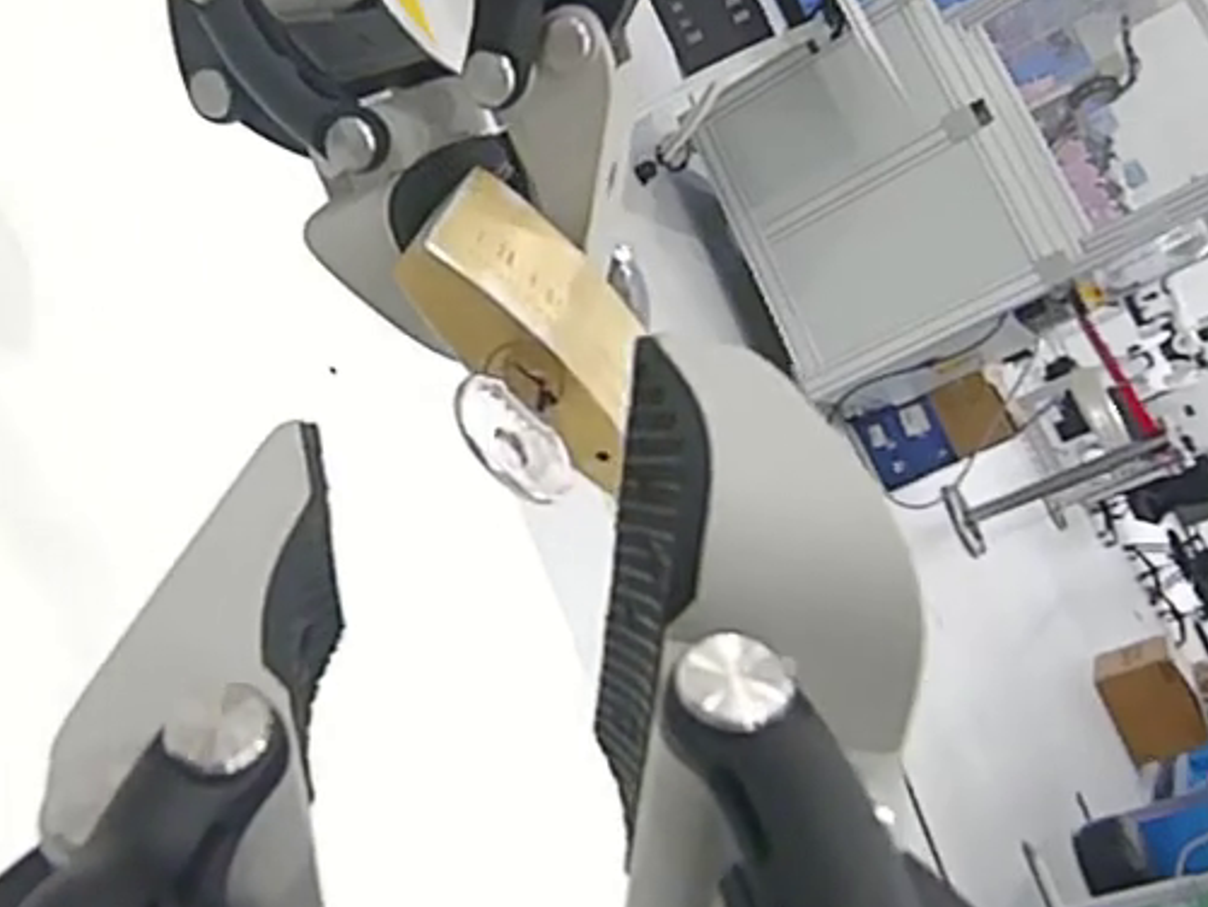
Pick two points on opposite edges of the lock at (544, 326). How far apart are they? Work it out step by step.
Real span ≈ 2.2 cm
Endpoints: (496, 377), (599, 269)
Span in the image = √((599 - 496)² + (377 - 269)²) = 149 px
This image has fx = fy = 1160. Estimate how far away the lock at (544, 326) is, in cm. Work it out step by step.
Depth = focal length × real span / span in the image = 1160 × 2.2 / 149 = 17.1 cm
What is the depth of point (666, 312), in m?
3.064
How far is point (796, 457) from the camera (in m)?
0.104
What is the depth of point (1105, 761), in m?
4.601
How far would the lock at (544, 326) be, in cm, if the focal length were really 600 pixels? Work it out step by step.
Depth = focal length × real span / span in the image = 600 × 2.2 / 149 = 8.9 cm
